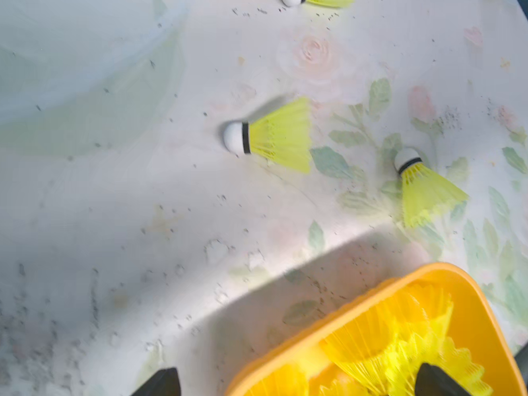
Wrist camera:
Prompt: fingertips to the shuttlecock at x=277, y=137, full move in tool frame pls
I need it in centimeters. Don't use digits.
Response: Two centimetres left / four centimetres up / eighteen centimetres forward

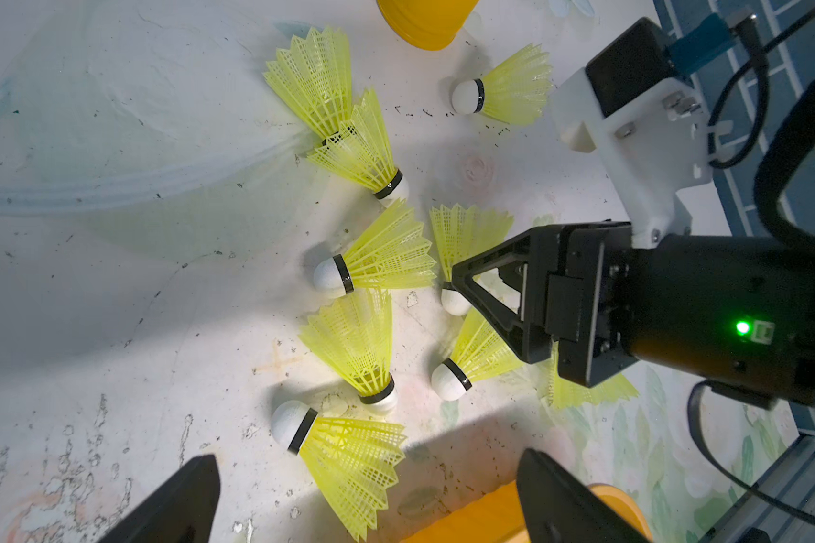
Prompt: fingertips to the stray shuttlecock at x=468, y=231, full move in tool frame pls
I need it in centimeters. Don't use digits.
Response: Eight centimetres right / one centimetre up / seventeen centimetres forward

